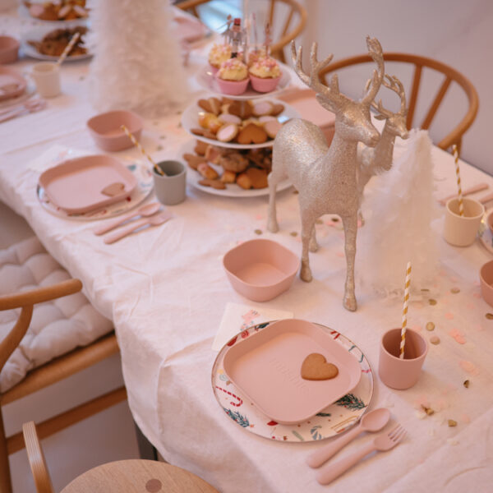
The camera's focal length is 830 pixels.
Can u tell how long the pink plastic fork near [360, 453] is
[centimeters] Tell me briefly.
close to 14 cm
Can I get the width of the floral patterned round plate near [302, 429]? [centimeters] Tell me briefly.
Approximately 23 cm.
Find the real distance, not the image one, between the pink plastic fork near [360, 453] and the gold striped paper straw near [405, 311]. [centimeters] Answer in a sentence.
I get 22 cm.
